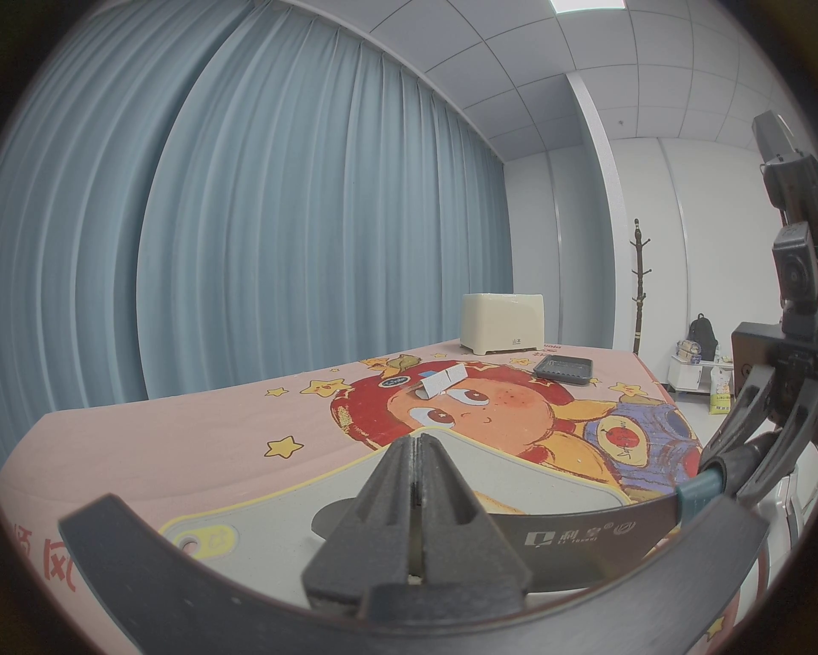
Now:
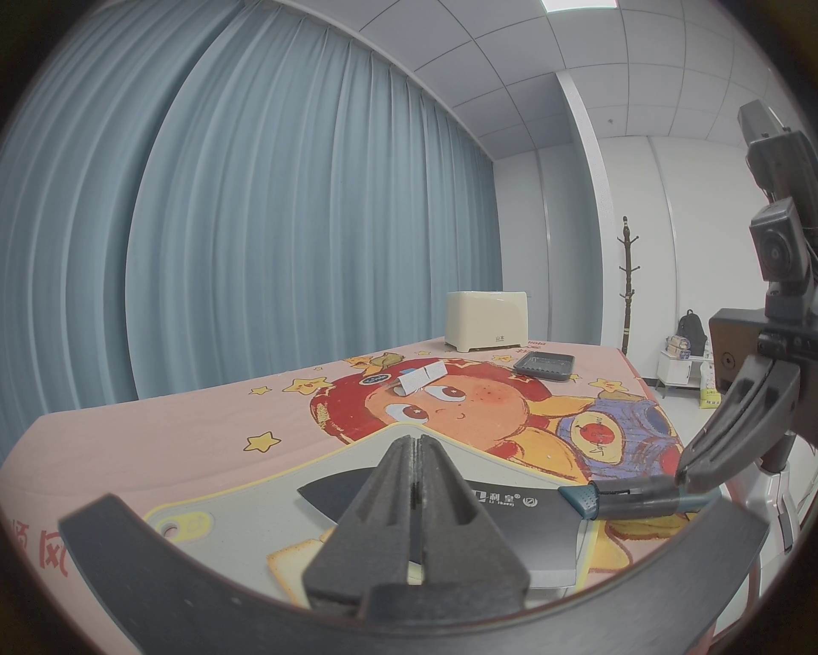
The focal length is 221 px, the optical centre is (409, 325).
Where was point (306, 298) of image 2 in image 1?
[319, 299]
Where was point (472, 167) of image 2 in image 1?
[483, 169]
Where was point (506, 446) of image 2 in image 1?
[537, 450]
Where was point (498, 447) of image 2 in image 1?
[529, 452]
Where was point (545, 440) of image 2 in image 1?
[573, 444]
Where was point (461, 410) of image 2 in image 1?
[486, 414]
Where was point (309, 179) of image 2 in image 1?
[323, 179]
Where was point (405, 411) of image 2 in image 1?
[430, 415]
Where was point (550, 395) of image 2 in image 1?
[572, 399]
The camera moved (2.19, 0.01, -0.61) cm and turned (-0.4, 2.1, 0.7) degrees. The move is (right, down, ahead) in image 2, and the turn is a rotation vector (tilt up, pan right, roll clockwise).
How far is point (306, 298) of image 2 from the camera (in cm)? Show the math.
Match in image 1: (319, 299)
Lens distortion: small
Corrected for the turn = (319, 299) rotated by (0.4, -2.1, -0.7) degrees = (309, 298)
Shift in x = 309 − 306 = 3 px, too small to triangulate
Estimated depth ≈ 90.6 cm
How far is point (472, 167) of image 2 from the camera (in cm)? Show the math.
Match in image 1: (483, 169)
Lens distortion: too large to triangulate
Estimated depth ≈ 205.9 cm
